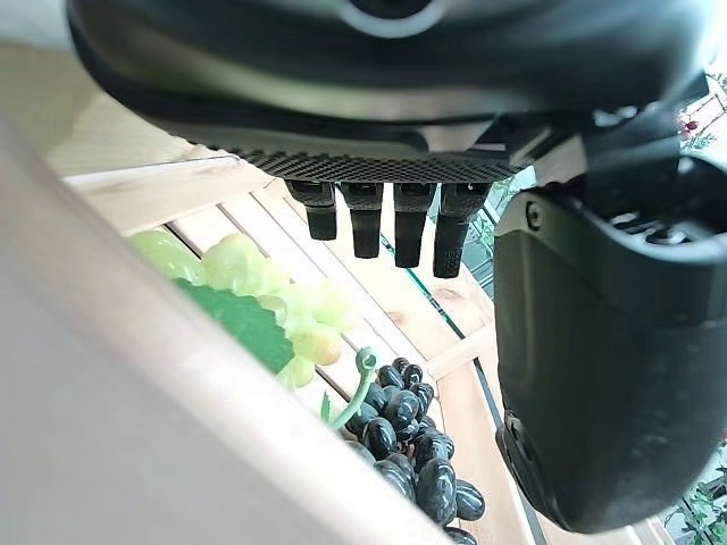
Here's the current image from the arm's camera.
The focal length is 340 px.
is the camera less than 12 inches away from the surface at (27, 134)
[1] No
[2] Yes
2
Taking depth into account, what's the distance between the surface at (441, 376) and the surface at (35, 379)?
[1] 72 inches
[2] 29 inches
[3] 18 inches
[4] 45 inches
3
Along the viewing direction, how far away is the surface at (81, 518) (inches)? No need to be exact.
3 inches
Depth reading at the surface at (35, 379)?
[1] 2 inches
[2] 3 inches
2
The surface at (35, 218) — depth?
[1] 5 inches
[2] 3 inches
1
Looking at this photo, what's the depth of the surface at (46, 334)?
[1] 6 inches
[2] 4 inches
2
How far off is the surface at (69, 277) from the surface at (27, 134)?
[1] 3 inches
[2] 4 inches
1
